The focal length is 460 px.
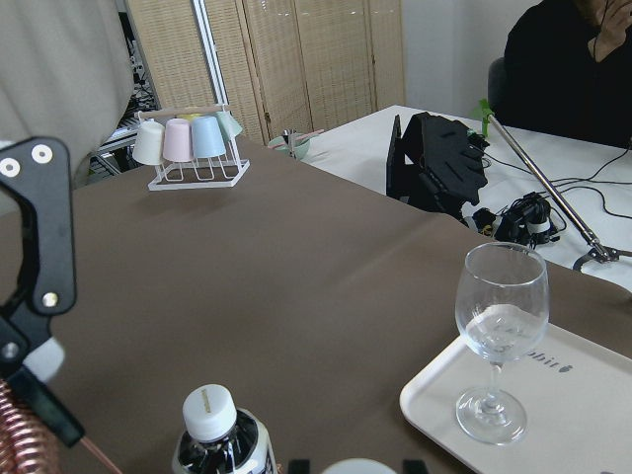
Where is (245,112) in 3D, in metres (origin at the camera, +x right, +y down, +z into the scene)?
(-0.294, -0.505, 1.867)

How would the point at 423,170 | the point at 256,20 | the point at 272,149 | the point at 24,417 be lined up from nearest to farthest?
the point at 24,417
the point at 423,170
the point at 272,149
the point at 256,20

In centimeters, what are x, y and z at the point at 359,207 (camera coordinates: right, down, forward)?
(8.5, -5.5, 90.9)

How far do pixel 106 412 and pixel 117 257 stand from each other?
38.5 centimetres

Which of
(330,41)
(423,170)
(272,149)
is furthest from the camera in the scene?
(330,41)

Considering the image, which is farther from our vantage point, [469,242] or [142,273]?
[142,273]

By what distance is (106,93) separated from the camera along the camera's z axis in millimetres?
1696

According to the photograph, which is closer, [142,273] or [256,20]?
[142,273]

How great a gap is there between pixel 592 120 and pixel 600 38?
227 mm

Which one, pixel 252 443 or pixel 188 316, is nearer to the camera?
pixel 252 443

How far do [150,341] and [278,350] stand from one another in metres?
0.197

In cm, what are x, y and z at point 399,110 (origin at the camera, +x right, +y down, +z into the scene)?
(30.7, -46.9, 170.8)

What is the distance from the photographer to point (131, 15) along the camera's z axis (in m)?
1.604

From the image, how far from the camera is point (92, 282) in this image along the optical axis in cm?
81.7

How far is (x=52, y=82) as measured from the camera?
5.116 feet

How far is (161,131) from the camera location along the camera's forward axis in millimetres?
1049

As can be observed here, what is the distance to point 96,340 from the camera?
0.681 metres

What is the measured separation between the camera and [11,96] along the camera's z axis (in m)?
1.523

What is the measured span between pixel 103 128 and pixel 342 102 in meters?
1.164

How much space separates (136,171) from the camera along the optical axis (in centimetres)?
126.9

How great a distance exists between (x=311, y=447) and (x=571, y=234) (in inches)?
27.50

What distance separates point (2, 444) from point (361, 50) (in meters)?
2.396

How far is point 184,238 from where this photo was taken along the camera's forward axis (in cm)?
90.7
